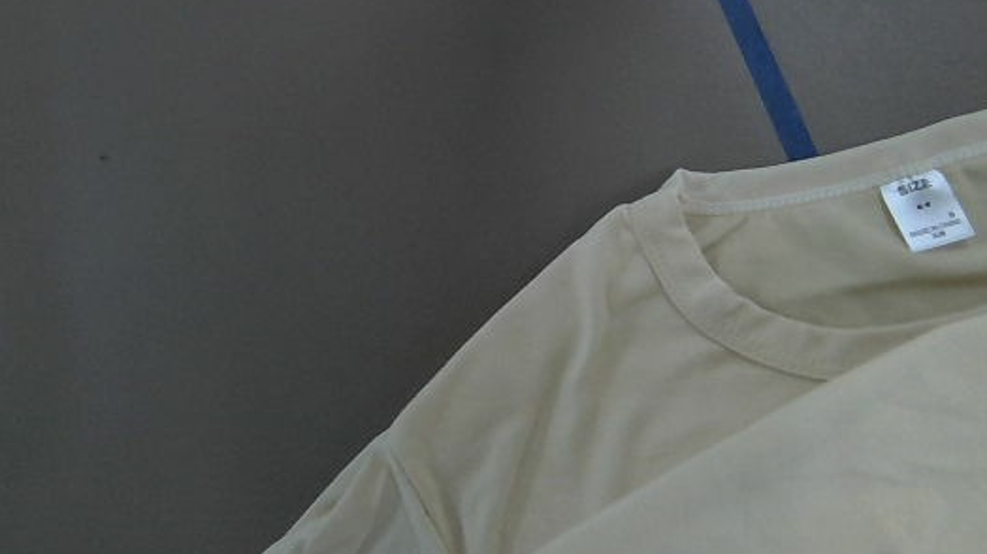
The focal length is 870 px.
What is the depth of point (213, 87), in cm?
39.6
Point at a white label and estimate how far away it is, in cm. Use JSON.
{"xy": [923, 206], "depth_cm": 29.5}
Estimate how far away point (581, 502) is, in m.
0.294
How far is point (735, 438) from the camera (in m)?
0.285
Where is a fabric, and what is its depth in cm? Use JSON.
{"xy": [735, 432], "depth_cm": 28.9}
